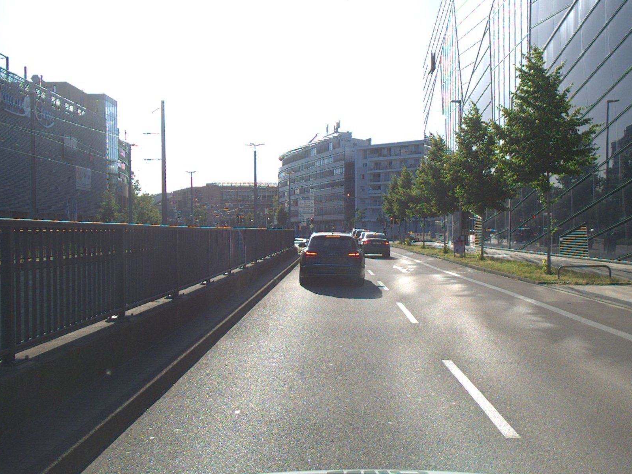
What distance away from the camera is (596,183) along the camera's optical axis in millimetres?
28097

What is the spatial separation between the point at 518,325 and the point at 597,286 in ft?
24.0

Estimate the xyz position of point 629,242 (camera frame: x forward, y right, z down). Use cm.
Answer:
(2472, 1237, 22)

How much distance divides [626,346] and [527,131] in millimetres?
13534

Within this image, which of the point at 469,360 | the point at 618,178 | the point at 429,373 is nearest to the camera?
the point at 429,373

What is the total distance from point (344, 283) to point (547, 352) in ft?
30.3

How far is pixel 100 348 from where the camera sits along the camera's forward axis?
19.2 feet

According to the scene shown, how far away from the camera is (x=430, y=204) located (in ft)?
138

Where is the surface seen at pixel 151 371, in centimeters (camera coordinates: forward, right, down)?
(588, -150, 116)

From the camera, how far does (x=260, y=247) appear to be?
20308 millimetres

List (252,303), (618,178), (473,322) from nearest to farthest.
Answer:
1. (473,322)
2. (252,303)
3. (618,178)

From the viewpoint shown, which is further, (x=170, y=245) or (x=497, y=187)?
(x=497, y=187)

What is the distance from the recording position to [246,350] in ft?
25.1

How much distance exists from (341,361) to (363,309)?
4.41 meters

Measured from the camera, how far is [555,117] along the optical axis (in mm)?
20515

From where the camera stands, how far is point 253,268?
55.3 feet

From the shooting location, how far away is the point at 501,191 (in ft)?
98.3

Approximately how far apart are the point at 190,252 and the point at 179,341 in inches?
124

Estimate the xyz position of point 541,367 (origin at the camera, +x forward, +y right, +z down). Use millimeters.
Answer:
(6927, 2481, 1368)

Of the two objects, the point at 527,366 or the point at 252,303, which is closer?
the point at 527,366

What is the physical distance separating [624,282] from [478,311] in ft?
24.9

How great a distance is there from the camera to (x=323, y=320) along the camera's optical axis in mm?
10190

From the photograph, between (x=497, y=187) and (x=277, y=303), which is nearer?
(x=277, y=303)
